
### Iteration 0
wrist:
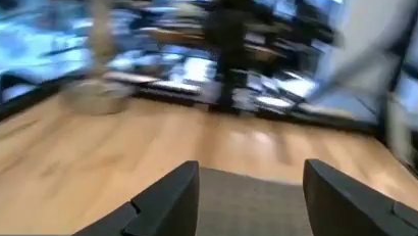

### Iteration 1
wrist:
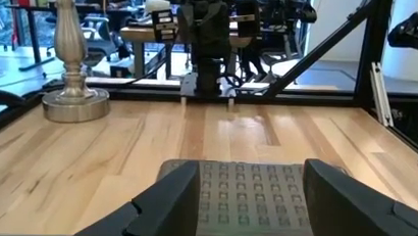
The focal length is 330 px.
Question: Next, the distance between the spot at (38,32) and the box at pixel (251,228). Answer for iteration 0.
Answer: 4.633 m

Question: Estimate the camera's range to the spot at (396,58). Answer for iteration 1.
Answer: 4.099 m

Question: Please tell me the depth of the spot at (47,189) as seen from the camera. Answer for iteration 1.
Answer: 0.425 m

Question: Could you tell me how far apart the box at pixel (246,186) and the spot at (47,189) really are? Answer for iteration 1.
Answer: 0.263 m

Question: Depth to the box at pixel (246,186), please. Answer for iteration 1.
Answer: 0.323 m

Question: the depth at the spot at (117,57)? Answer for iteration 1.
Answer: 3.533 m

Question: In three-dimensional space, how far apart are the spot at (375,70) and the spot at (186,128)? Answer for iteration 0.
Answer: 0.470 m

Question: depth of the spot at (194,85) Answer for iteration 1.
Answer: 0.789 m

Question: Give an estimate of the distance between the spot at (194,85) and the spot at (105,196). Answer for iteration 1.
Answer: 0.425 m

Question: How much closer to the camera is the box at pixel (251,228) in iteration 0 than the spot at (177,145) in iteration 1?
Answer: 0.267 m

